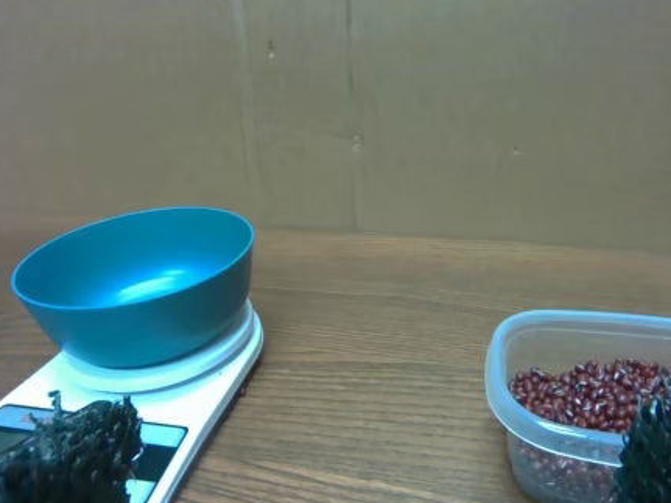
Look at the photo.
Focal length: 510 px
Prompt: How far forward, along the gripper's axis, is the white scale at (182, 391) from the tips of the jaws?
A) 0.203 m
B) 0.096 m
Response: A

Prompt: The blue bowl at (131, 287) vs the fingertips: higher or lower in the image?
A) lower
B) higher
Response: B

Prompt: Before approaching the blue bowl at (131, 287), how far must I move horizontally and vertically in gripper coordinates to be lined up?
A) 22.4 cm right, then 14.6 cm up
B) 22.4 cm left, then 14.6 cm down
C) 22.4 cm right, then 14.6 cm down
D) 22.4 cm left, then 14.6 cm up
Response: B

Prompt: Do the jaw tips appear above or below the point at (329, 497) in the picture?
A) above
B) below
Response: A

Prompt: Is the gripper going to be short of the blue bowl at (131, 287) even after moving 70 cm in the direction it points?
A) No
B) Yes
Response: A

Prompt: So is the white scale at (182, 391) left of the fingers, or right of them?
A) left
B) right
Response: A

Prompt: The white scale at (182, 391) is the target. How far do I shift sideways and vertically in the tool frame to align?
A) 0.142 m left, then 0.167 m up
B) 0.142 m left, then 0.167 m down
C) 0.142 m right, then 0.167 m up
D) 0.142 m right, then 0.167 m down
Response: B

